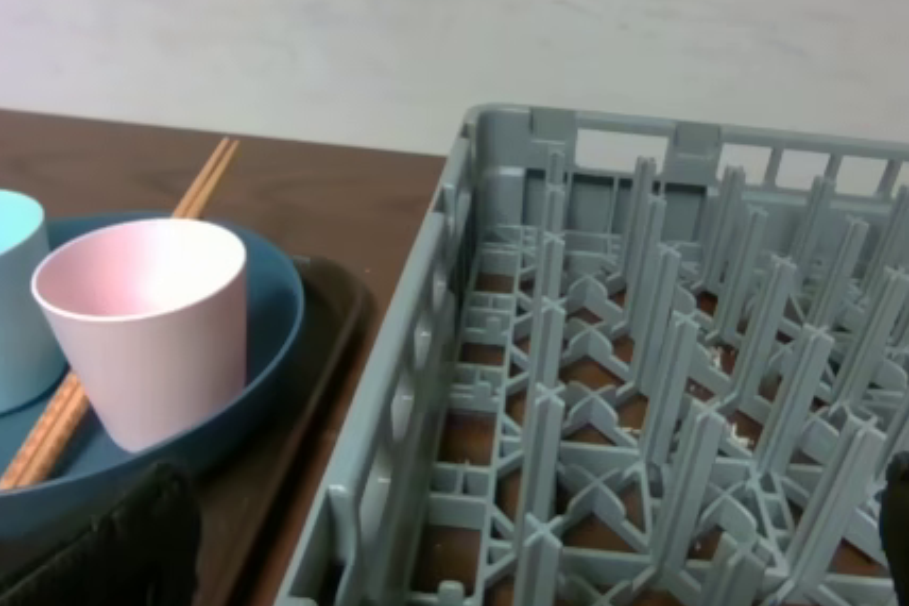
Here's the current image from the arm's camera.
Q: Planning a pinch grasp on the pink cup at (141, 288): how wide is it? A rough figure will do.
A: 72 millimetres.
